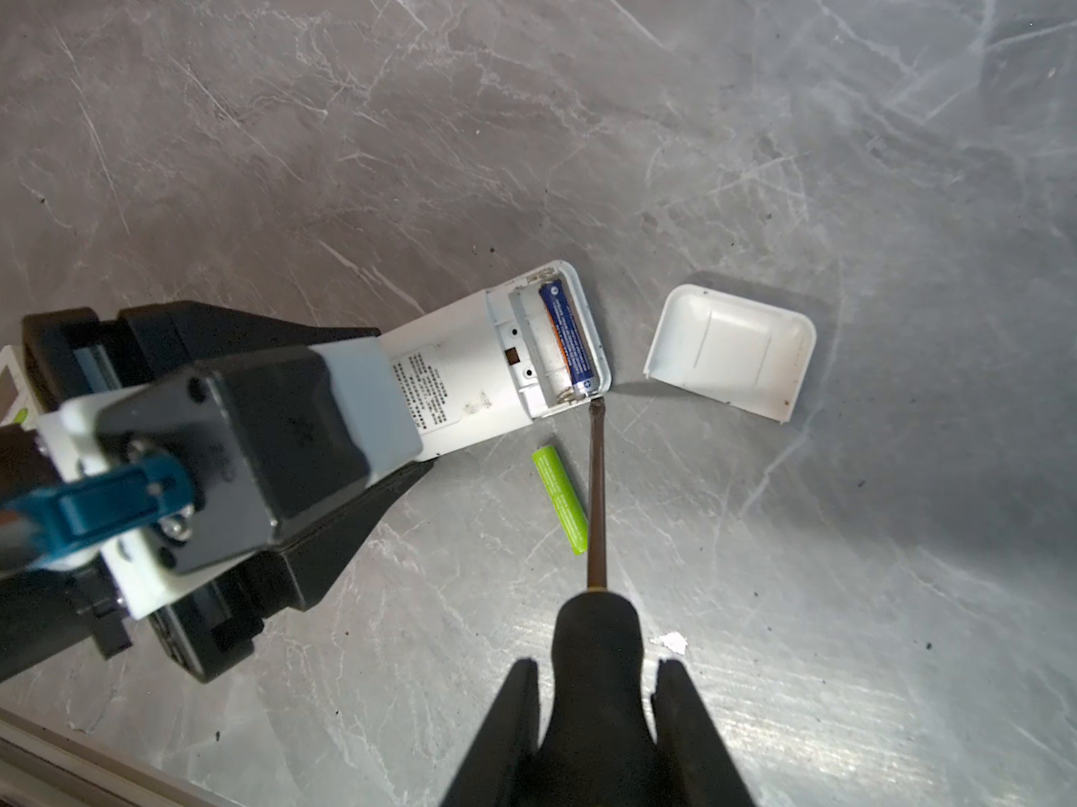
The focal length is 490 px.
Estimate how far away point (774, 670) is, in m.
0.177
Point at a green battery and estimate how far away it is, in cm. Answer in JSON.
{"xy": [547, 458], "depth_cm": 20.1}
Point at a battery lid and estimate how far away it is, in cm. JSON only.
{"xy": [732, 349], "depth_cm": 18.4}
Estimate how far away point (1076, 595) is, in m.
0.150
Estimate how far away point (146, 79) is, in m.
0.321
